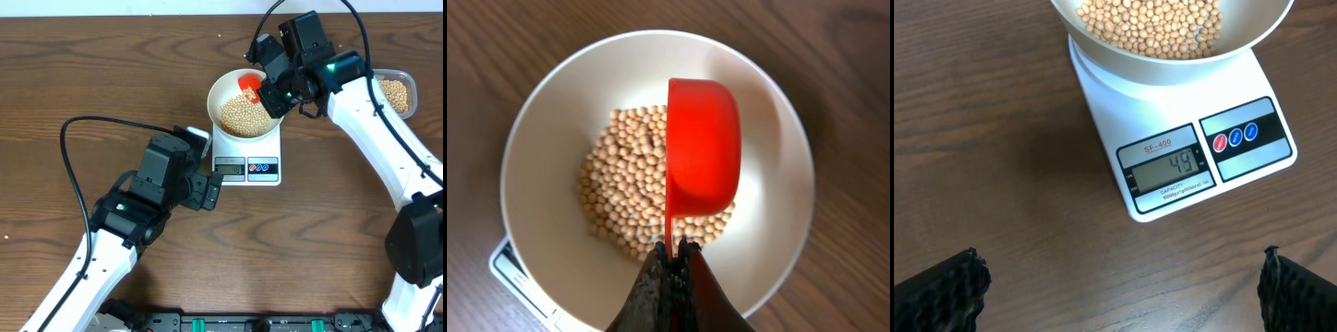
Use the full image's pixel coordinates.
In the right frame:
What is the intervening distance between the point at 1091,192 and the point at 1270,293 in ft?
0.56

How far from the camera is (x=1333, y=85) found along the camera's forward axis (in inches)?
10.88

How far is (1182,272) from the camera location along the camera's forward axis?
0.774 ft

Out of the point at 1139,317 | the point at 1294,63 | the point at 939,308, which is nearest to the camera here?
the point at 939,308

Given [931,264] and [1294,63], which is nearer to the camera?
[931,264]

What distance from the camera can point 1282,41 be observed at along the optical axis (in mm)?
286

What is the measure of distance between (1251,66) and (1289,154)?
0.08 m

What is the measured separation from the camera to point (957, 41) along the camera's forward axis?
281mm

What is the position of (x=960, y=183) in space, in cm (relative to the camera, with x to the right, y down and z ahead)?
(-12.7, 1.5, 25.0)

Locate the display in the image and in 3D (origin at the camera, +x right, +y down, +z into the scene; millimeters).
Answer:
(1174,168), at (48, 2, 238)

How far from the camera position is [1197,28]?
23.8cm

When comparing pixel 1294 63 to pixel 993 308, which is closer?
pixel 993 308

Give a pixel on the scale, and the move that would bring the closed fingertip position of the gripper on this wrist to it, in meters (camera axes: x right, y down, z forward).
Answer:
(1240, 176), offset (0.099, -0.026, 0.145)

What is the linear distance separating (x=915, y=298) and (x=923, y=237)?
0.664 feet

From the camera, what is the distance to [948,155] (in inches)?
10.07

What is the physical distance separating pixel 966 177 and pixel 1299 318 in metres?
0.25

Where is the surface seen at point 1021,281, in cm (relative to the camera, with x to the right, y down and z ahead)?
(-7.2, 8.9, 23.3)

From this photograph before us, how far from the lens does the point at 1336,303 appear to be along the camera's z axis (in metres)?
0.07

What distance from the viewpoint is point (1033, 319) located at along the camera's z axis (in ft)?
0.74
